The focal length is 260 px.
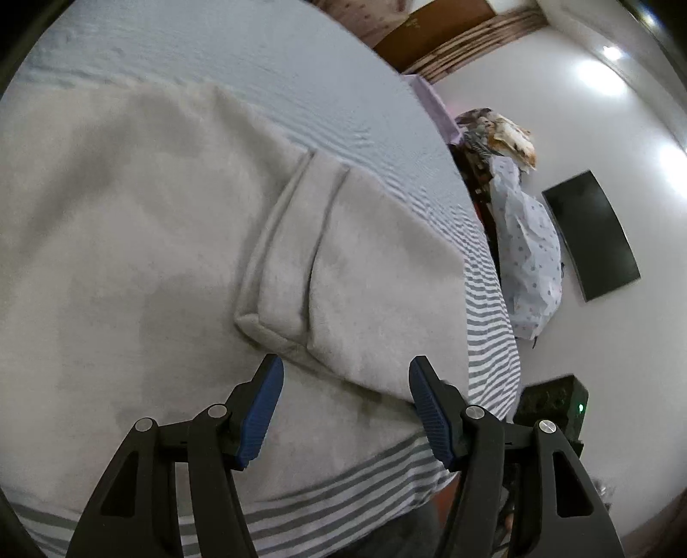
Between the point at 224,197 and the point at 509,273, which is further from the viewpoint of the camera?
the point at 509,273

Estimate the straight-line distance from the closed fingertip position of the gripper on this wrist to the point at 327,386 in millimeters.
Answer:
48

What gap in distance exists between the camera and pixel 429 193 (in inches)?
19.10

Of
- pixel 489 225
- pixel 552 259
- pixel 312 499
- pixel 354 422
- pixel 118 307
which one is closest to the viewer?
pixel 118 307

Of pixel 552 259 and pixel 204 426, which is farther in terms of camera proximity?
pixel 552 259

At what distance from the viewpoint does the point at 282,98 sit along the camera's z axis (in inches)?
9.55

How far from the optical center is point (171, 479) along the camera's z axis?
54 millimetres

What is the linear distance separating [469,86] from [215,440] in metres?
3.971

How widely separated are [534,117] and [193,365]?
10.687ft

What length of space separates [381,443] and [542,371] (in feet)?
6.461

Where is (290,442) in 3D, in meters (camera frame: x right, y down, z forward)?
(-0.031, 0.089, 0.135)

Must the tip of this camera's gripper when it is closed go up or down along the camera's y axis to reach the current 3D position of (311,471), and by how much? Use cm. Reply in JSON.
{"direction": "down", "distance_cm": 7.9}

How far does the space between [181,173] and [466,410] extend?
19.1 cm

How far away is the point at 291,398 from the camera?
14.7 centimetres

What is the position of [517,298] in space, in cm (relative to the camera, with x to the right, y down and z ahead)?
(104.1, 4.9, 133.5)

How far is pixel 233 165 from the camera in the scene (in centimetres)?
16.1

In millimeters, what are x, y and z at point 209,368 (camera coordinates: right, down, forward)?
(-66, 39, 116)

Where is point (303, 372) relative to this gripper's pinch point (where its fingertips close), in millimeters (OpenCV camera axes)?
(-24, 17, 27)

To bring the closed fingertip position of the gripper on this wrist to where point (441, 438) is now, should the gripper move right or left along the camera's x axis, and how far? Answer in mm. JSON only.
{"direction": "right", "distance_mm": 33}

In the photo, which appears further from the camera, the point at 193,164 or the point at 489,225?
the point at 489,225

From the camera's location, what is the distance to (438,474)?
22.4cm

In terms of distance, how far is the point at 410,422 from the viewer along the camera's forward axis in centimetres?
21.9

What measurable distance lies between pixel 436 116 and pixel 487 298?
2250 millimetres

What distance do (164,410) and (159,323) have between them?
41 millimetres

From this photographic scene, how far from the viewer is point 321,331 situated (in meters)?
0.155

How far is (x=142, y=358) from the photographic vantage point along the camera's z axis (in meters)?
0.092

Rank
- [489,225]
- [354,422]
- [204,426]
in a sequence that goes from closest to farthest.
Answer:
[204,426], [354,422], [489,225]
